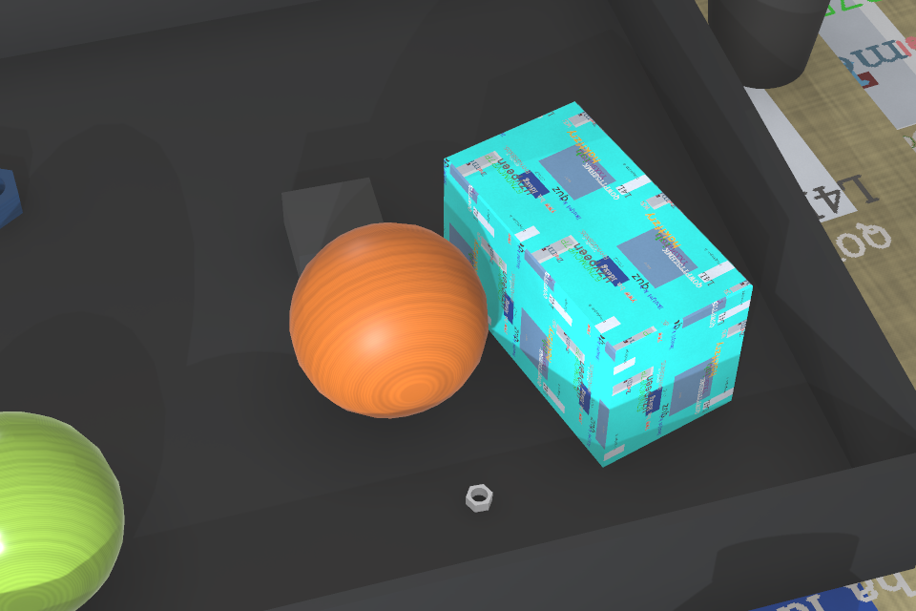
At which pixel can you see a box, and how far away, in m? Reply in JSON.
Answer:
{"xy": [596, 281], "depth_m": 0.762}

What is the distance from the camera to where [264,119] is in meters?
0.93

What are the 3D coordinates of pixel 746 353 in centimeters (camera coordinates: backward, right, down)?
(-83.6, 12.5, 2.1)

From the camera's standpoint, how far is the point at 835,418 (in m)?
0.80

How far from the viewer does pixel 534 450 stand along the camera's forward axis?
0.80 meters

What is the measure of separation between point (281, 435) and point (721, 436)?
7.21 inches

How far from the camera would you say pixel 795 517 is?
2.335 feet

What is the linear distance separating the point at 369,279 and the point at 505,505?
0.11 metres

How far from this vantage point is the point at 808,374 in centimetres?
82.2

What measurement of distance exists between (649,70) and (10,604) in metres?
0.42

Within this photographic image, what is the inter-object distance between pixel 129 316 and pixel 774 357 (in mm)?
281

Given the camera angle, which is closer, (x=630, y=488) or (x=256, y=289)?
(x=630, y=488)

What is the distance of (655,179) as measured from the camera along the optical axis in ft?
2.96

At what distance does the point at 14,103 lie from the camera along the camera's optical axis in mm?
933

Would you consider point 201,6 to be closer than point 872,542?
No

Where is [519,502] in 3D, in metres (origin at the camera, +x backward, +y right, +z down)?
(-0.783, 0.025, 0.080)

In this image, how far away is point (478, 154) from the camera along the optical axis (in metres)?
0.81

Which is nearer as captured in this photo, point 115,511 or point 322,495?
point 115,511
